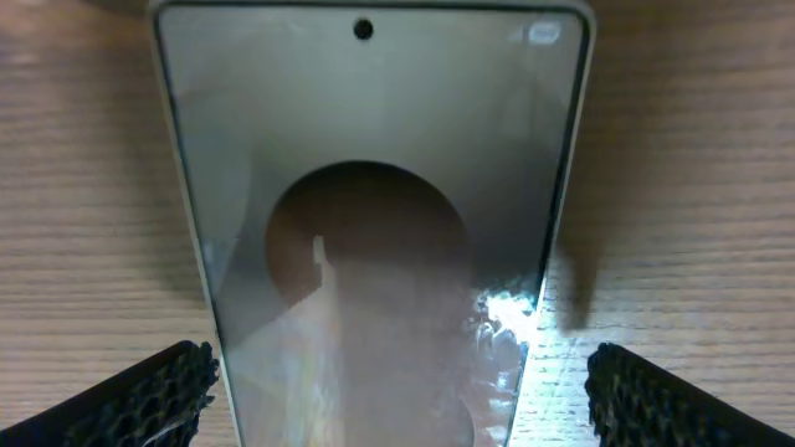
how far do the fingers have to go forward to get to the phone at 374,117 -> 0.5 cm
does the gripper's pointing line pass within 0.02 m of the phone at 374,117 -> no
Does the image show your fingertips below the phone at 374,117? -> yes
